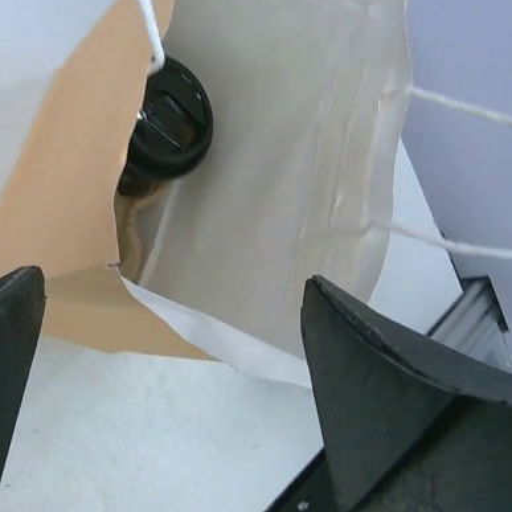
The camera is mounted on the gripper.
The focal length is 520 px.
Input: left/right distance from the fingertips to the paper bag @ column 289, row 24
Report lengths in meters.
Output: 0.063 metres right
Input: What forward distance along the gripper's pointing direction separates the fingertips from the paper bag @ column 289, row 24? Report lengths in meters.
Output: Approx. 0.213 metres
